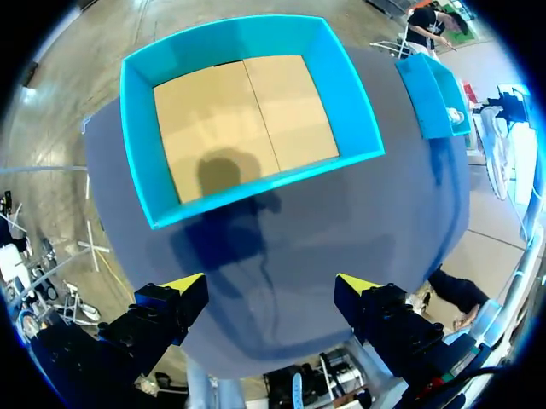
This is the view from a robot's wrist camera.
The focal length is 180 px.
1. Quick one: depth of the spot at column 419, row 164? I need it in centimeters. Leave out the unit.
45.0
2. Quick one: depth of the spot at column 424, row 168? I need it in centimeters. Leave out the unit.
45.9
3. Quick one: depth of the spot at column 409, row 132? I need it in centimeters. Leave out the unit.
42.4
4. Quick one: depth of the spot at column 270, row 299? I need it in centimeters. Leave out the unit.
40.8
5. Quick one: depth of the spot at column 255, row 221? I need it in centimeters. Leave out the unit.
36.9
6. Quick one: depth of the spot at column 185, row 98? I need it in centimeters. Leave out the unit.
29.2
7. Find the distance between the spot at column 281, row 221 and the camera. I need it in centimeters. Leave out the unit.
38.0
